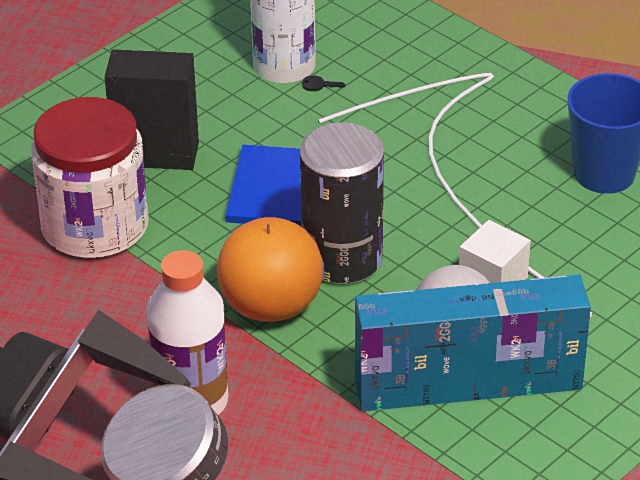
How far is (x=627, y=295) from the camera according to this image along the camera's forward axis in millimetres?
1747

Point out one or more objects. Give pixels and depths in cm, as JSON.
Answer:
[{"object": "box", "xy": [158, 103], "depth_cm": 182.2}]

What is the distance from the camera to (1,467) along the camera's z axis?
152.6 cm

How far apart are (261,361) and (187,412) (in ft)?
0.699

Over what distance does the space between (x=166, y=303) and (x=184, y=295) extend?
16 mm

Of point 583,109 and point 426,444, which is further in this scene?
point 583,109

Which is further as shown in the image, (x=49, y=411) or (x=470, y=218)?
(x=470, y=218)

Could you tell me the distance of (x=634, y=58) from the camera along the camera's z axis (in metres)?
3.055

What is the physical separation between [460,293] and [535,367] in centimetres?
8.5

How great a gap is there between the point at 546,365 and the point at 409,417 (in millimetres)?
111

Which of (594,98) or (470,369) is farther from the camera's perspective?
(594,98)

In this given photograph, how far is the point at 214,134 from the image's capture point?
1.905m

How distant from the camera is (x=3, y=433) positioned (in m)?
1.554

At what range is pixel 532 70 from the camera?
6.458ft

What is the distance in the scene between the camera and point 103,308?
5.723 feet

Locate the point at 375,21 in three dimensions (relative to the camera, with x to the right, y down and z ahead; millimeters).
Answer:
(52, -204, 2026)

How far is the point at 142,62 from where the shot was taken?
71.66 inches

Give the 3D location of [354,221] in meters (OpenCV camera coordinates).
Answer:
(0.027, -0.015, 1.712)
